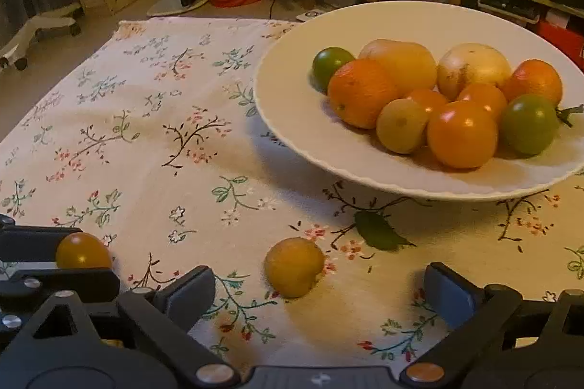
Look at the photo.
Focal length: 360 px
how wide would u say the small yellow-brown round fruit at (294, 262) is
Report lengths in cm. about 2.6 centimeters
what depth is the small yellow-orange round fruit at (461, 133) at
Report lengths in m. about 0.141 meters
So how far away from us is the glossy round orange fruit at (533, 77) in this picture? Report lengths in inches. about 6.2 inches
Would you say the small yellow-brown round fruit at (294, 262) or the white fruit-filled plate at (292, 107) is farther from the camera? the white fruit-filled plate
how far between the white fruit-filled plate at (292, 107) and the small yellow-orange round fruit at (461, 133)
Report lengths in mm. about 91 millimeters
